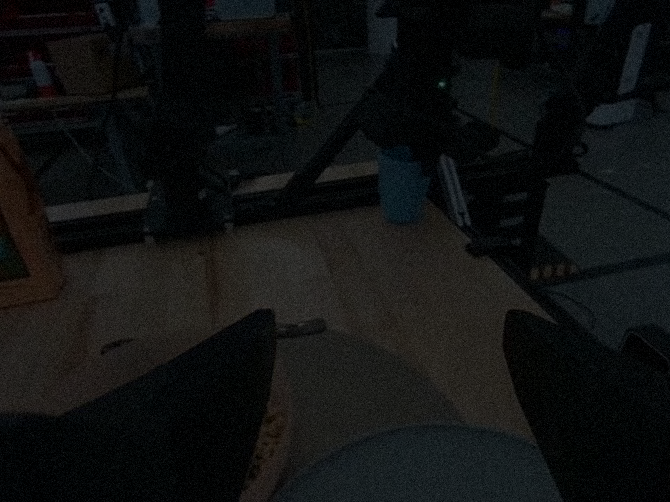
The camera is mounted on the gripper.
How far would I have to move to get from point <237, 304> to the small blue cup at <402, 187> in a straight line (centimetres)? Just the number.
26.8
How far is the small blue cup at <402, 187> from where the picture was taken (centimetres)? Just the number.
61.0
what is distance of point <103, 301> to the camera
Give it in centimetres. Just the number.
52.5
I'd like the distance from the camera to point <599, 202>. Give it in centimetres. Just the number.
259.8
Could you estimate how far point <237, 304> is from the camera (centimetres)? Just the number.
50.2
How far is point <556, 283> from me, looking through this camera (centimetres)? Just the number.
194.7
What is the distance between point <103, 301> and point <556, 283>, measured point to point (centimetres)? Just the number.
189.0
